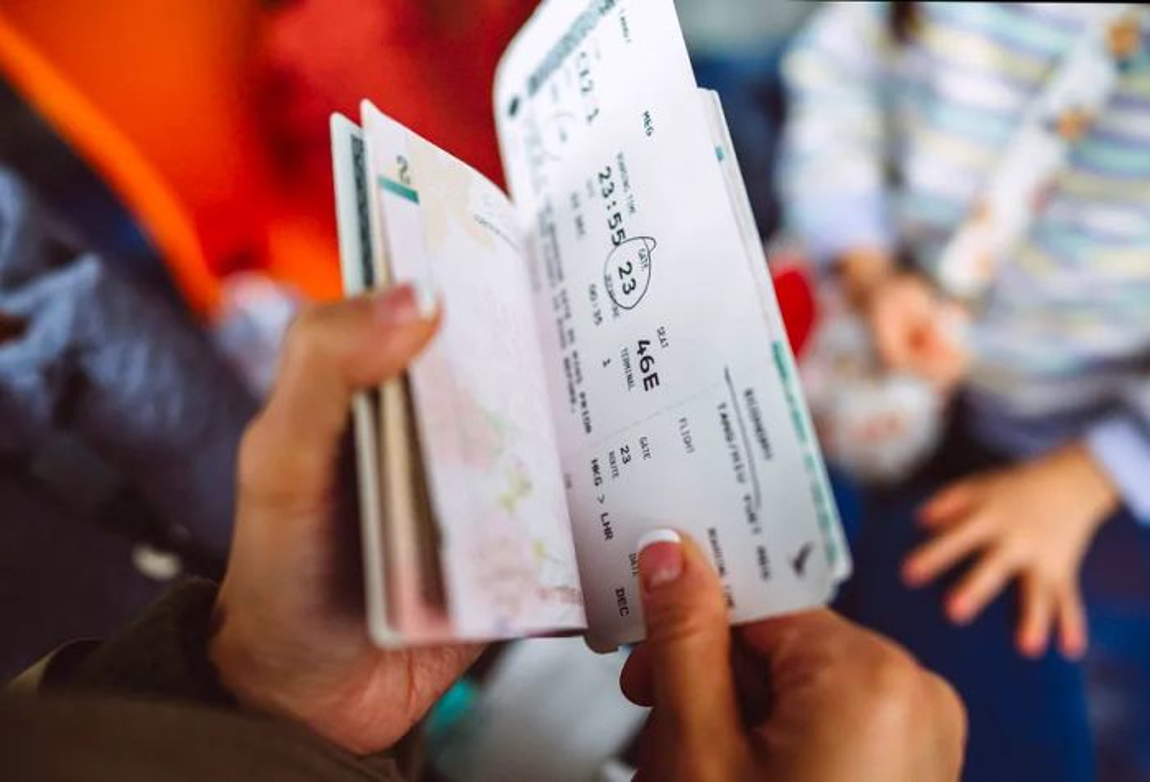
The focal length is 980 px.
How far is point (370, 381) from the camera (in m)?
0.207
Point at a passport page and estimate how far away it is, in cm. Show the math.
Position in the image: (475, 395)
Opposite edges: (406, 128), (524, 631)
Apparent size = √((524 - 406)² + (631 - 128)²) = 517 px
Actual size ≈ 12.0 cm
Depth = focal length · actual size / apparent size = 980 · 12.0 / 517 = 22.7 cm
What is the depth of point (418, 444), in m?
0.211
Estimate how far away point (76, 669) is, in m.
0.238
